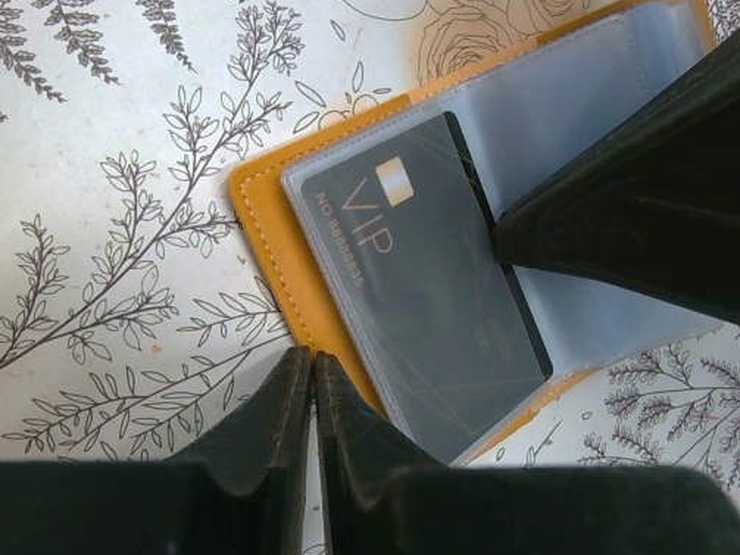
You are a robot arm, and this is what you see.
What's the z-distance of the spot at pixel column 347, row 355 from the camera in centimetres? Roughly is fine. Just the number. 15
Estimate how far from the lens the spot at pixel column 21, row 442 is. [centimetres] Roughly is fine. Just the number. 12
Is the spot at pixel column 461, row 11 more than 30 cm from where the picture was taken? No
